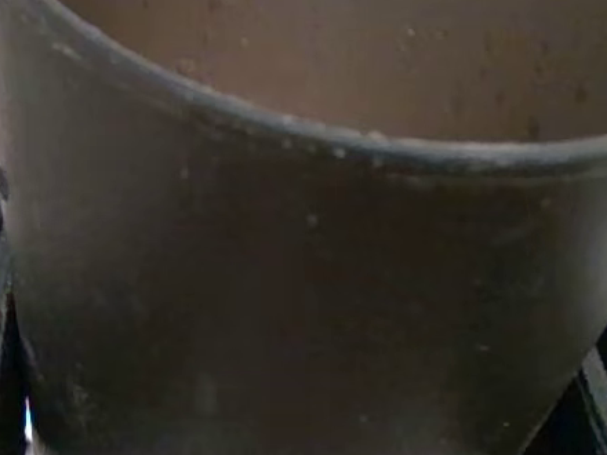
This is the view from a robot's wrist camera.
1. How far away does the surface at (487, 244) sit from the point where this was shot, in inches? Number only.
3.1
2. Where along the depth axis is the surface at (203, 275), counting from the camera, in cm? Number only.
8.4
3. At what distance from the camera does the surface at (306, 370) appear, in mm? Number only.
89
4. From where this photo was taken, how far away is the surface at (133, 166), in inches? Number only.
3.1
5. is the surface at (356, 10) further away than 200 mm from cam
Nope
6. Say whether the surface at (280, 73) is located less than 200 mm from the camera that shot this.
Yep
